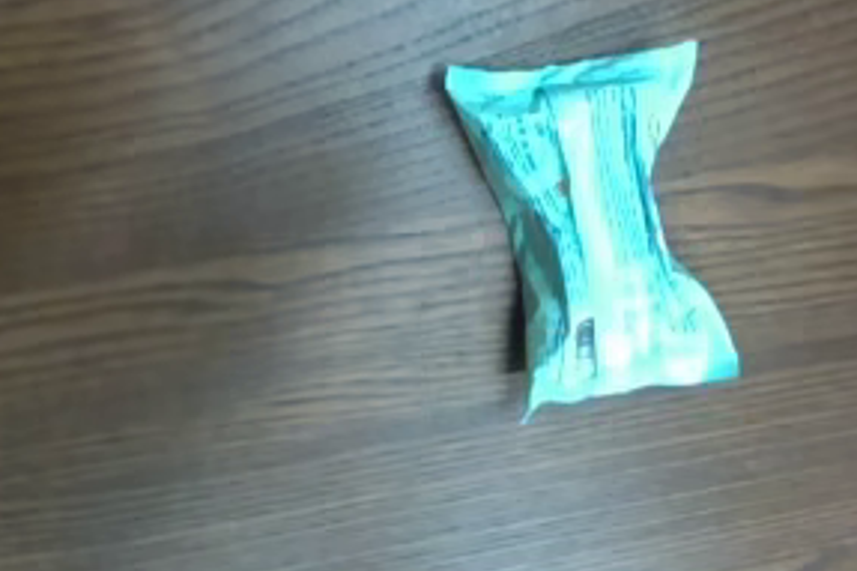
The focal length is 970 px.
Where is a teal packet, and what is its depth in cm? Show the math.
Position in the image: (571, 121)
Edges: (571, 63), (615, 392)
Size in pixels = sqrt((615 - 571)^2 + (392 - 63)^2) = 332 px
Real size: about 11.8 cm
Depth = focal length * real size / size in pixels = 970 * 11.8 / 332 = 34.5 cm
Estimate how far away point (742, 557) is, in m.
0.392
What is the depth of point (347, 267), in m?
0.350
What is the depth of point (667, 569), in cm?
38.8
